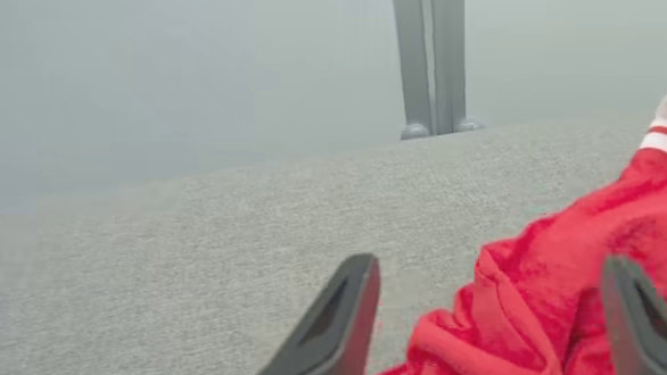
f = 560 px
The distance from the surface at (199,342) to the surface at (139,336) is 3cm.
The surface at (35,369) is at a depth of 25cm.
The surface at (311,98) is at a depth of 69cm.
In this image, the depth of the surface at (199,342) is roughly 24cm.
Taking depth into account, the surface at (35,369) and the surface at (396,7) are 52cm apart.
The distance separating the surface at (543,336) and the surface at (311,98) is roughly 57cm.
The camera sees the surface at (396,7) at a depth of 65cm.
